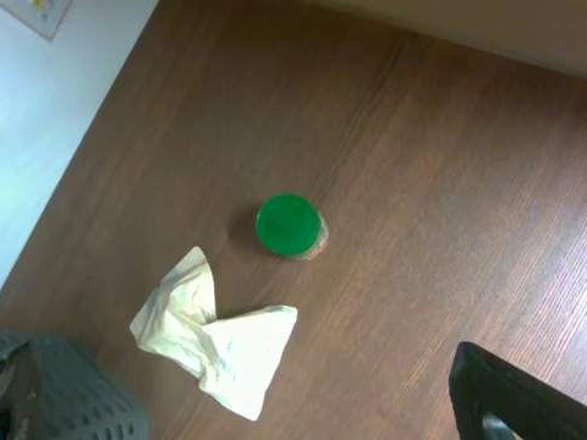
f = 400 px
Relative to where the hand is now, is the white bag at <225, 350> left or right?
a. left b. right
a.

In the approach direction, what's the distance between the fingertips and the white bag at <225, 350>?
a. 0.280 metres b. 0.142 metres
a.

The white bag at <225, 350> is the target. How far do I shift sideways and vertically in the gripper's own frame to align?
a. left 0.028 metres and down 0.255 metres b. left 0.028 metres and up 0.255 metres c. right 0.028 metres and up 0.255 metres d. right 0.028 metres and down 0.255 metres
a.

